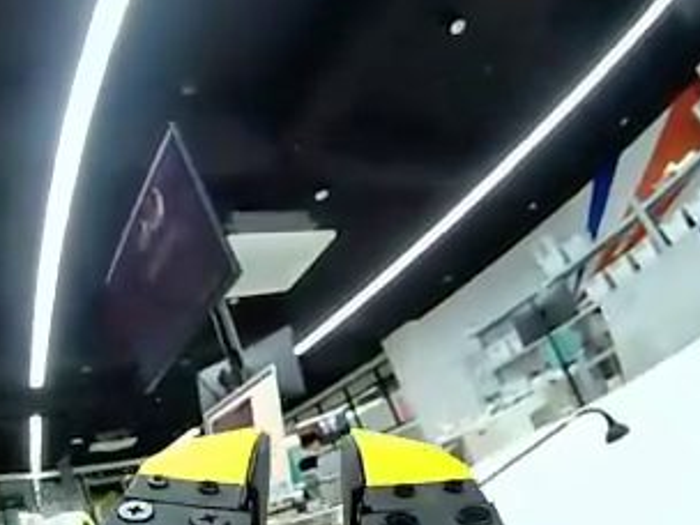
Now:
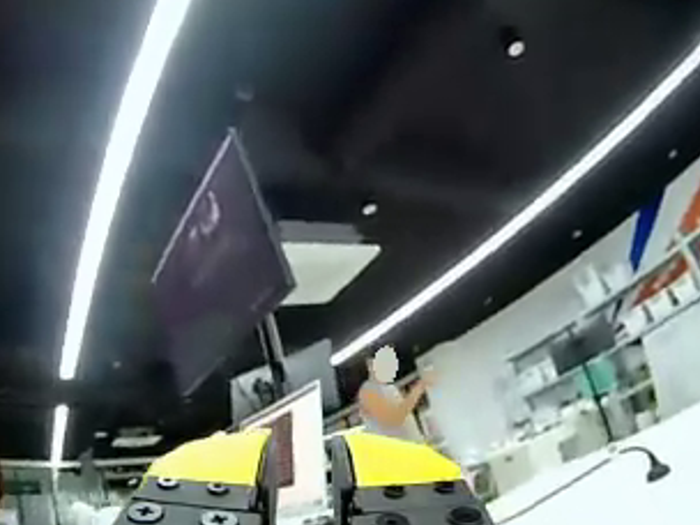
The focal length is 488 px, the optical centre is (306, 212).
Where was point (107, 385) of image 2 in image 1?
[75, 391]
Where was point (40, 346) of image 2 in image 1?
[8, 357]
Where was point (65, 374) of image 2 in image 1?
[35, 383]
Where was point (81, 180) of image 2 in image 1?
[34, 187]
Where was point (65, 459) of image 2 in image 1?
[45, 469]
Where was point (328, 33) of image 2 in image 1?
[269, 23]
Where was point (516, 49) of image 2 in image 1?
[458, 27]
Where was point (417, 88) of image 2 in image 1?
[362, 72]
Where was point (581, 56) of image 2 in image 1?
[525, 31]
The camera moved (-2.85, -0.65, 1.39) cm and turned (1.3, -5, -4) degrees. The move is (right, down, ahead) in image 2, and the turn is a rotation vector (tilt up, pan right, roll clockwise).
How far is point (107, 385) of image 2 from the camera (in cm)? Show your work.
Same point in image 1: (75, 391)
Lens distortion: too large to triangulate
Depth by eye ~ 529.6 cm
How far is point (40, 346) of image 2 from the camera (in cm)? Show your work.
Same point in image 1: (8, 357)
Lens distortion: too large to triangulate
Depth by eye ~ 430.1 cm
